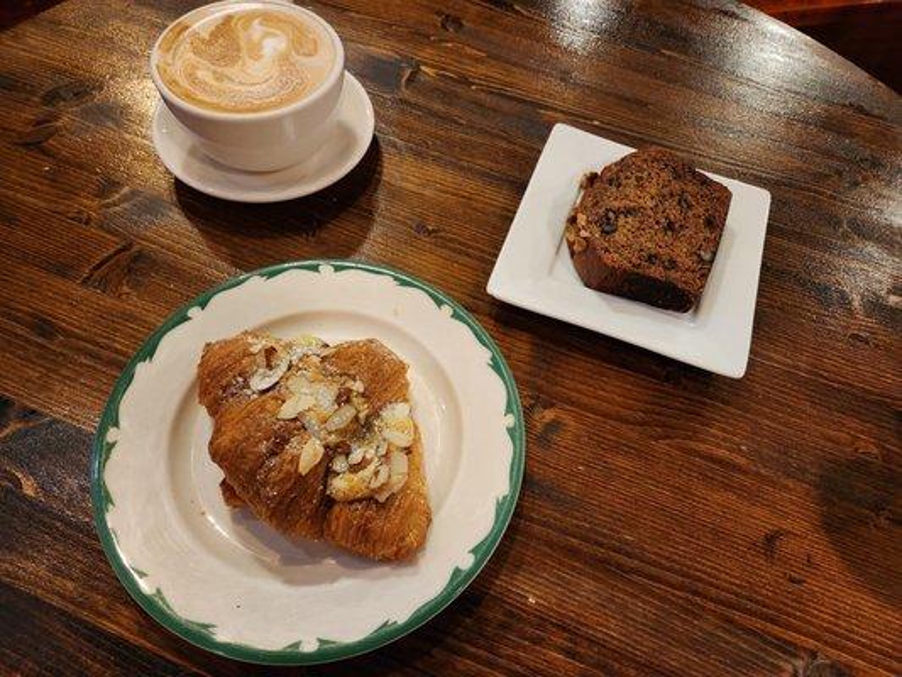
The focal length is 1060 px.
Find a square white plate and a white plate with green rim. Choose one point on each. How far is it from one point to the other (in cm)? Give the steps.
Square white plate: at (620, 317), depth ≈ 63.6 cm
White plate with green rim: at (247, 555), depth ≈ 55.7 cm
Gap across the image ≈ 24.3 cm
Depth gap = 63.6 − 55.7 = 7.9 cm
Straight-line distance = √(gap across the image² + depth gap²) = √(24.3² + 7.9²) = 25.6 cm
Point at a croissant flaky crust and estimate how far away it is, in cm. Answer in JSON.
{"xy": [319, 440], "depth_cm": 53.8}
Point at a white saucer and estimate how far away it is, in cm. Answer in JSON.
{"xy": [269, 181], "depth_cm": 68.2}
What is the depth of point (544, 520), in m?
0.584
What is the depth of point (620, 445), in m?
0.611
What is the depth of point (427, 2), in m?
0.800
